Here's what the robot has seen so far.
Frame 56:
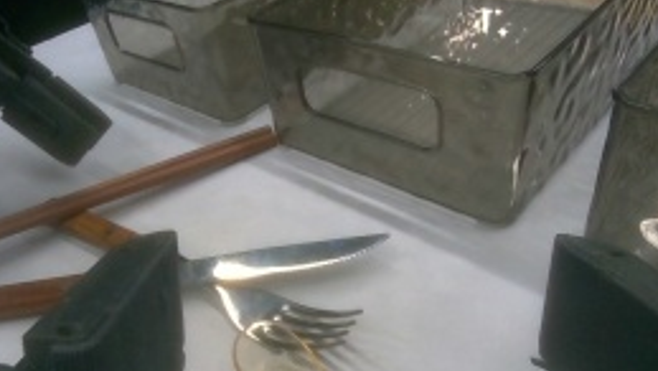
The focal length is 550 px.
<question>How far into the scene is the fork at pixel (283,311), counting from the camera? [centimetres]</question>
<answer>The depth is 22.8cm.</answer>
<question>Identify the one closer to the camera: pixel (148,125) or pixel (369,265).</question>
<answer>Pixel (369,265) sits closer.</answer>
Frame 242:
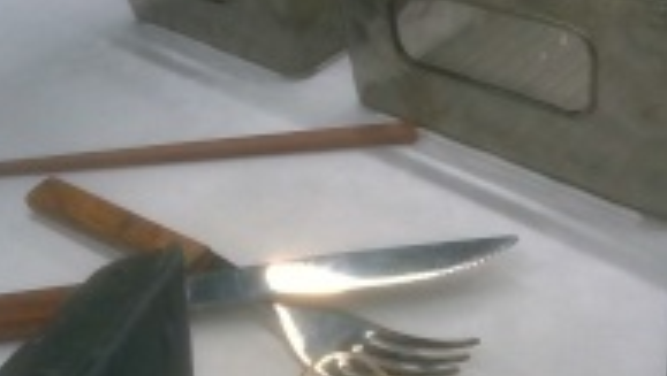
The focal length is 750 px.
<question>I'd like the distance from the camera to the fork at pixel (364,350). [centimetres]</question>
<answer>21.9cm, roughly.</answer>
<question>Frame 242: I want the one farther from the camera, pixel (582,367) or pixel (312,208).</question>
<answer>Pixel (312,208) is further away.</answer>
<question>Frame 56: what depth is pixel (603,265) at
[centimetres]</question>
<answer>Maybe 8.1cm.</answer>
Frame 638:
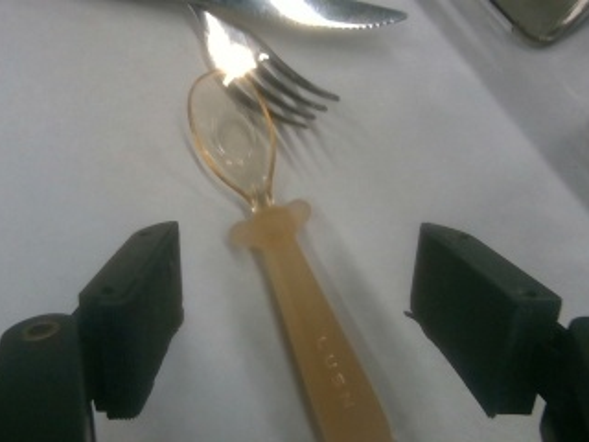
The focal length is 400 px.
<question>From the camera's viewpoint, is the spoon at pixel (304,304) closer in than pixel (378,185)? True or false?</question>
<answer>true</answer>
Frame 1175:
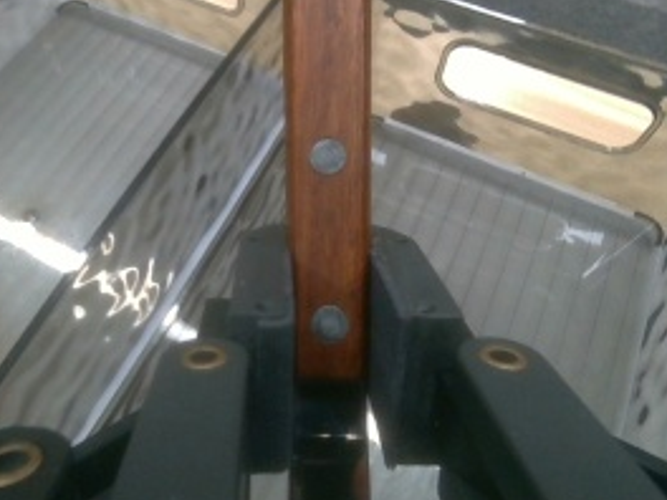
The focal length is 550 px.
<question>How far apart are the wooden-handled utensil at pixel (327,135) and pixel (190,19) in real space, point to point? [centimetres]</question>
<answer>Close to 23.3cm.</answer>
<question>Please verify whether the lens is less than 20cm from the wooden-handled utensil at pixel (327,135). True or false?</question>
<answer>true</answer>
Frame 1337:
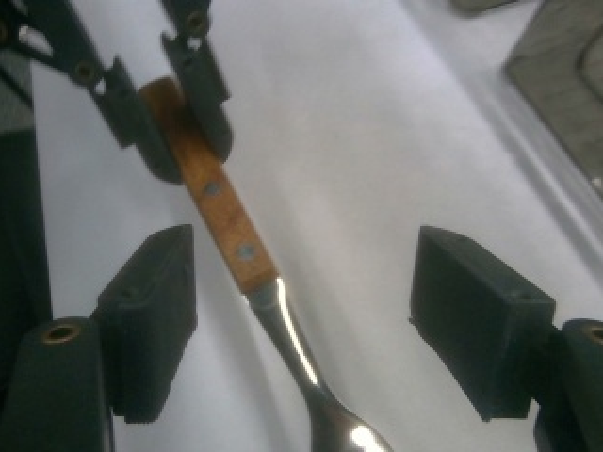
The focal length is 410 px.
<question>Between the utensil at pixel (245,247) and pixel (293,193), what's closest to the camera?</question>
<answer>The nearer one is the utensil at pixel (245,247).</answer>
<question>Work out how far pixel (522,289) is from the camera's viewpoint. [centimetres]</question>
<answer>That's 7.4cm.</answer>
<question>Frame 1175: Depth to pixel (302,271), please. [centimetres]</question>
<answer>Maybe 8.7cm.</answer>
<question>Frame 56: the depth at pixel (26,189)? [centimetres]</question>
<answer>Looks like 33.0cm.</answer>
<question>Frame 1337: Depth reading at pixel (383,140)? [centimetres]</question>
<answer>Around 20.2cm.</answer>
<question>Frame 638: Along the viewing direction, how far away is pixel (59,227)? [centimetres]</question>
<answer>It's 13.4cm away.</answer>
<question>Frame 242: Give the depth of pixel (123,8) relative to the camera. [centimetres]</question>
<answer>Maybe 46.2cm.</answer>
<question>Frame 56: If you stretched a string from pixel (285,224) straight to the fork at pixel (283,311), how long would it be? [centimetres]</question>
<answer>My estimate is 5.8cm.</answer>
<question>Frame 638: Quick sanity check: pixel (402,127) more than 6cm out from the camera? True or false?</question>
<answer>true</answer>
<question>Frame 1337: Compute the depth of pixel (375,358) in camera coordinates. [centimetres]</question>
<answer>I'd say 16.2cm.</answer>
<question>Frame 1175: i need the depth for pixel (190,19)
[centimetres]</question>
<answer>Depth: 27.7cm.</answer>
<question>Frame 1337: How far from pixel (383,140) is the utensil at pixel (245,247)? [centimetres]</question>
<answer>About 10.6cm, straight-line.</answer>
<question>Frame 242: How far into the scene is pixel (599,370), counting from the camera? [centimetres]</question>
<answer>20.0cm.</answer>
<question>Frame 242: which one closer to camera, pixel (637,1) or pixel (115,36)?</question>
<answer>The closer one is pixel (637,1).</answer>
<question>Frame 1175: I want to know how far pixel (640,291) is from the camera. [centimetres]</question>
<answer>Around 25.0cm.</answer>
